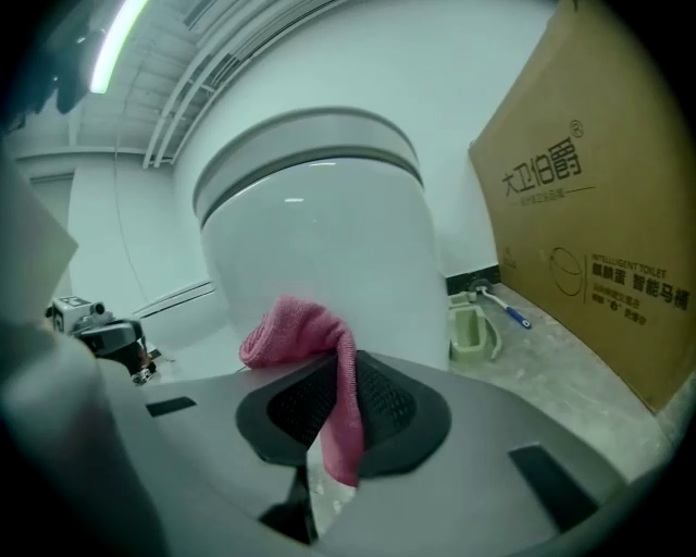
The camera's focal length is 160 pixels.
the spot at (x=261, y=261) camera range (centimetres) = 12.6
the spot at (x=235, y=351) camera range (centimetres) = 66.9
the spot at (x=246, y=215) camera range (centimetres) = 12.1
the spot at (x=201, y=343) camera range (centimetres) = 55.7
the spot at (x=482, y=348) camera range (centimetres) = 33.0
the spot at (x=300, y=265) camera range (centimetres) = 12.7
